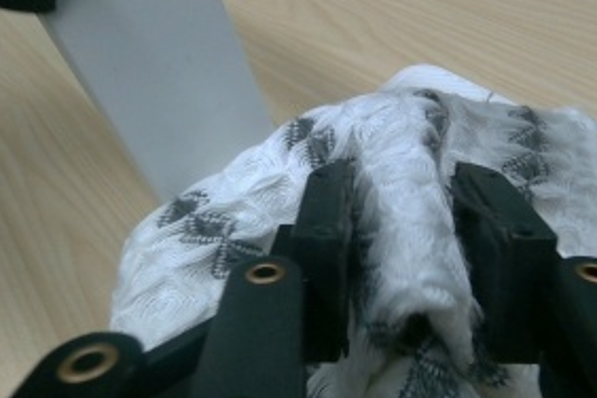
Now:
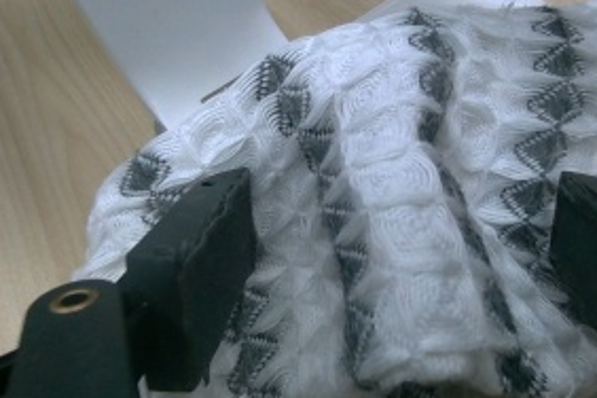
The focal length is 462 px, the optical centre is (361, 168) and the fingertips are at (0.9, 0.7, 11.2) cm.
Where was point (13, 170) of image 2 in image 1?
[19, 278]
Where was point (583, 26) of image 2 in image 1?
[549, 120]
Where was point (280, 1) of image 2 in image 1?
[263, 97]
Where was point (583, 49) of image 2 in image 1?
[548, 134]
